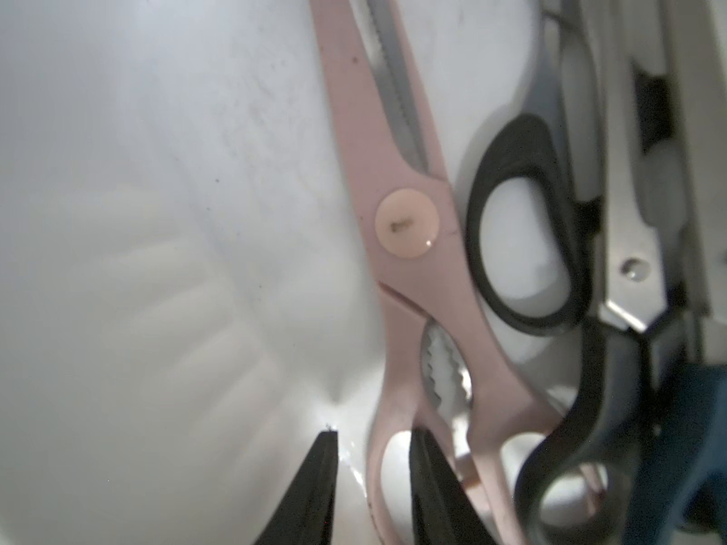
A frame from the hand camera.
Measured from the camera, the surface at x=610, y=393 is 0.068 m away.
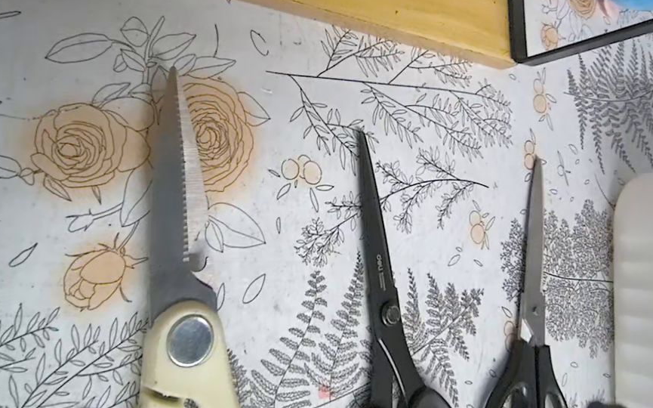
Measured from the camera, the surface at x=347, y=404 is 0.222 m away.
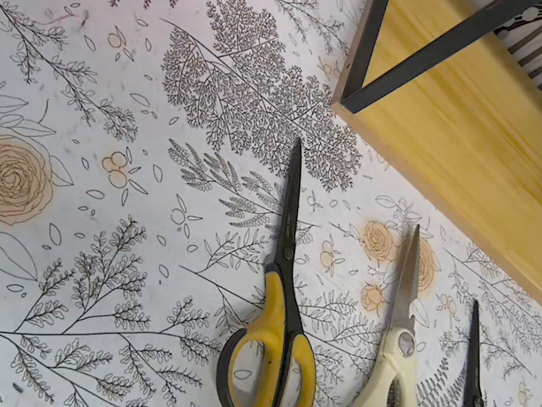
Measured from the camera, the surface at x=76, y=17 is 0.235 m away.
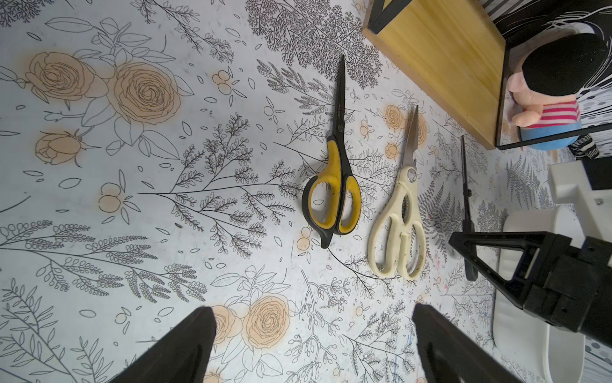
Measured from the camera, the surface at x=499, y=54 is 0.371 m away.
